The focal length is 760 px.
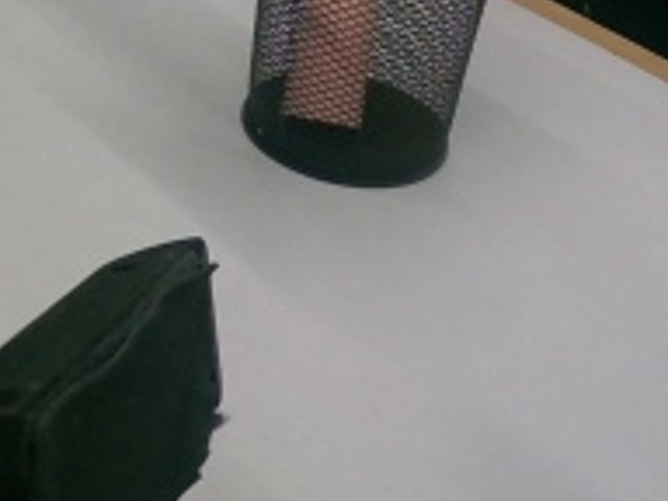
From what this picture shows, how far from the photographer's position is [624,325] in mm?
242

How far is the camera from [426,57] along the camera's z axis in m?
0.25

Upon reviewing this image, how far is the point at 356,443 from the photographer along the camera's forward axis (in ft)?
0.63

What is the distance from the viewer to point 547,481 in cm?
18.9

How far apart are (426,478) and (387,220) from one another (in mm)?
106

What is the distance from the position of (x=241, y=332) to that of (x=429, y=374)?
53mm

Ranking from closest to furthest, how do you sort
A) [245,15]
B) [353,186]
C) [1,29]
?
[353,186], [1,29], [245,15]

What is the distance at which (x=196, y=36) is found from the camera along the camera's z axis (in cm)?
36.0

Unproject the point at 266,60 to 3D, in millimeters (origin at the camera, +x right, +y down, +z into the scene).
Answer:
(-22, -67, 273)

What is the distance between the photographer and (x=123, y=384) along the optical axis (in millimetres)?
74

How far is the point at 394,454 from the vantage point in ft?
0.63

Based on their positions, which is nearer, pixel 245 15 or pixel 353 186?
pixel 353 186

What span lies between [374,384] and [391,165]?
0.10 meters

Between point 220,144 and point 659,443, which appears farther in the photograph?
point 220,144

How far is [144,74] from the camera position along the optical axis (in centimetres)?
32.2

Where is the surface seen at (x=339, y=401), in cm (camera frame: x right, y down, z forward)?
(0.2, 3.9, 20.2)

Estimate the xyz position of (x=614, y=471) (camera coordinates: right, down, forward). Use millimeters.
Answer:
(75, 59, 194)

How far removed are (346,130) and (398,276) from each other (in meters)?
0.06

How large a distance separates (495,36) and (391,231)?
0.22 m

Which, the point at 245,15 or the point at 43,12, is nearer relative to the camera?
the point at 43,12

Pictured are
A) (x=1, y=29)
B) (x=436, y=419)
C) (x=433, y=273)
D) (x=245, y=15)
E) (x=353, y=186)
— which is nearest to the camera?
(x=436, y=419)

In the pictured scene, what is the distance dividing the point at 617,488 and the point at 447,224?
0.12 m

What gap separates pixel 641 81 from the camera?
16.37 inches
